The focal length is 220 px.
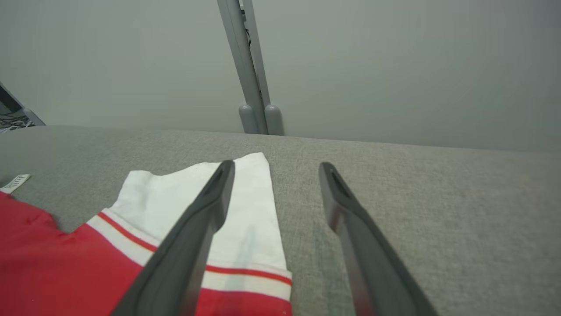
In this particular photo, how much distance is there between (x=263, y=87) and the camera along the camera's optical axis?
48.6 cm

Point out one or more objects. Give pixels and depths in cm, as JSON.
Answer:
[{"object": "vertical post", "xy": [250, 70], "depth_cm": 47.3}]

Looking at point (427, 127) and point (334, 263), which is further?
point (427, 127)

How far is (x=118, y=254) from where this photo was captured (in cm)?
15.3

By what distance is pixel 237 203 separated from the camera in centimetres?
18.5

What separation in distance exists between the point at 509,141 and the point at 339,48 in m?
0.396

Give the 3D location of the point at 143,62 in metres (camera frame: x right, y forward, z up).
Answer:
(-0.332, 0.519, 0.228)

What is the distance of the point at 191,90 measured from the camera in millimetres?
543

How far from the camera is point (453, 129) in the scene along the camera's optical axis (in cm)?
43.3

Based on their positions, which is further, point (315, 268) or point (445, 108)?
point (445, 108)

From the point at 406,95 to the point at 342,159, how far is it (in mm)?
289

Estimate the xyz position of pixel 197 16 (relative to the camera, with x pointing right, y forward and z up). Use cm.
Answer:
(-16.0, 41.4, 27.3)

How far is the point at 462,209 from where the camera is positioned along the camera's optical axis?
0.167 metres

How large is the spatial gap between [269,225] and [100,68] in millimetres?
687

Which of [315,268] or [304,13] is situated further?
[304,13]

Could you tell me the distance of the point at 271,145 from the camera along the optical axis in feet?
0.843

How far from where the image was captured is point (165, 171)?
234mm

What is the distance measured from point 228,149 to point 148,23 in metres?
0.396
